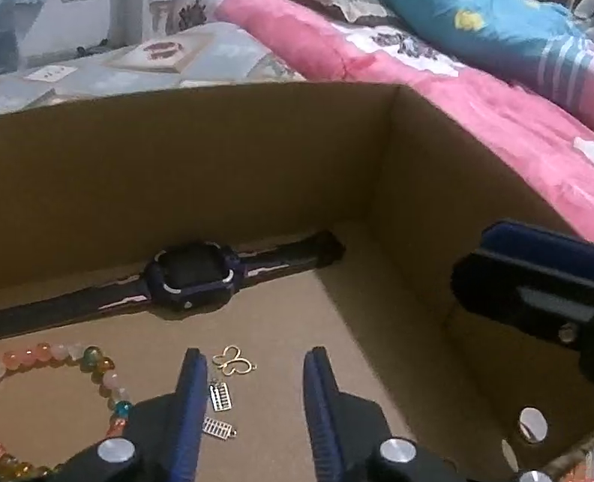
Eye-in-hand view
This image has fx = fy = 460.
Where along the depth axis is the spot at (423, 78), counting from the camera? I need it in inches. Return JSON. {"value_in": 20.7}
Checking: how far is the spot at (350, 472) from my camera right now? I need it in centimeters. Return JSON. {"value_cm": 7.6}
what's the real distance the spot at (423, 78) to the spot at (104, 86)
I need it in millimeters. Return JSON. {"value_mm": 380}
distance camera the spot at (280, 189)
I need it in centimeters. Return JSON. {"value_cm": 28.8}
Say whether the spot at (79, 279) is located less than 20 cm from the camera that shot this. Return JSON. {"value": false}
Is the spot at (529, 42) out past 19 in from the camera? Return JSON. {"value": true}
